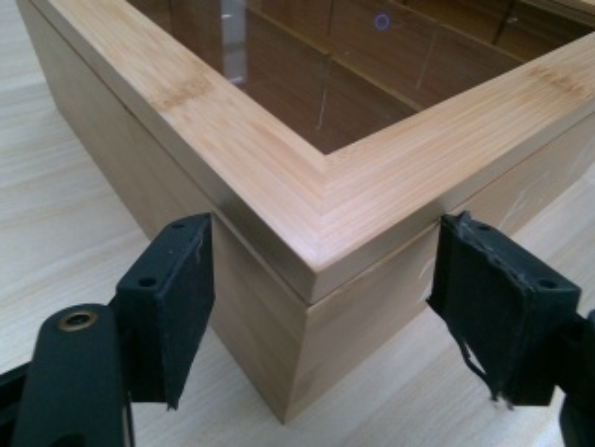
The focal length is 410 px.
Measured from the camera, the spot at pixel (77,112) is 0.19 metres away.
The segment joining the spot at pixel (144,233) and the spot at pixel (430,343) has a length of 0.13 metres.
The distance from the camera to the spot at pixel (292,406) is 0.11 metres.
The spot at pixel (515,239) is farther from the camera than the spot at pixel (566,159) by 0.04 metres.
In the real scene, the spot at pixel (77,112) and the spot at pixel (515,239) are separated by 0.23 metres, point to point.
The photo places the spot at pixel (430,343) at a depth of 0.16 metres.
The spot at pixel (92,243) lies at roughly 0.18 metres from the camera.
